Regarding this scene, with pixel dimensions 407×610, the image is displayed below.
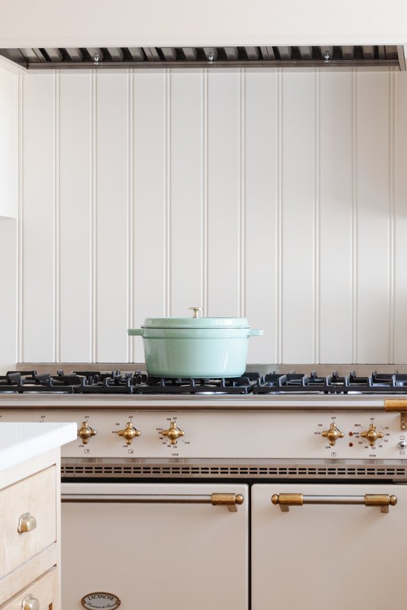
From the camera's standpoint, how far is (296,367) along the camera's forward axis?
10.2ft

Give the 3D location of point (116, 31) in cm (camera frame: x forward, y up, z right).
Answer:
(275, 70, -22)

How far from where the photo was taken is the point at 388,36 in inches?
104

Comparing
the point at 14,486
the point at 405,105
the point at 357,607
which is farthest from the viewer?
the point at 405,105

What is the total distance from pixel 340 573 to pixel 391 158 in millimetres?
1239

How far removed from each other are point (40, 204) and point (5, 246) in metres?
0.17

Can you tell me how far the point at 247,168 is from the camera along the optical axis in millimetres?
3177

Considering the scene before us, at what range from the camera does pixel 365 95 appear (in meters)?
3.11

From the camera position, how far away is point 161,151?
3.21 metres

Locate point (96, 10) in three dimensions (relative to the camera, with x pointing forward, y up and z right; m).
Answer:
(2.76, 0.75, -0.27)

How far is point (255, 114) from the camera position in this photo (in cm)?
317

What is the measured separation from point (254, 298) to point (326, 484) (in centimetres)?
81

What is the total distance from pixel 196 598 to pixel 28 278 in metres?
1.19

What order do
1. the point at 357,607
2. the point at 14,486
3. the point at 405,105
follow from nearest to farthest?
the point at 14,486 < the point at 357,607 < the point at 405,105

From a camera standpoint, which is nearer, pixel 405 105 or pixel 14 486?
pixel 14 486

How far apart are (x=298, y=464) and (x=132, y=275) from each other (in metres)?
0.96

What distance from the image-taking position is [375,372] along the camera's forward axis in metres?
2.89

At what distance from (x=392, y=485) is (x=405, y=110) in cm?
117

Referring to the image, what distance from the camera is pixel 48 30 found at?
9.08 feet

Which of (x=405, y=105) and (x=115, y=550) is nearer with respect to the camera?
(x=115, y=550)

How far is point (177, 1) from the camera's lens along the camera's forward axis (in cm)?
273

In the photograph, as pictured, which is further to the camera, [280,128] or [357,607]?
[280,128]

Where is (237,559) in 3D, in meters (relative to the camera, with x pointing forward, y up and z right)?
(2.54, -0.61, 0.08)
